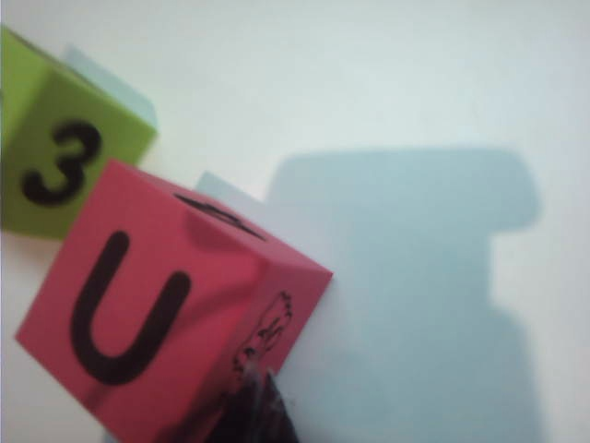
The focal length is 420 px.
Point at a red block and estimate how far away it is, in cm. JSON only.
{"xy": [167, 290], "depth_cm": 9.0}
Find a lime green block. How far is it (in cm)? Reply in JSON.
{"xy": [64, 126], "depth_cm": 12.8}
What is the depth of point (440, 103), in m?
0.132
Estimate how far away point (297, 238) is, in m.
0.140
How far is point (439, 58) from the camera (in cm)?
13.4
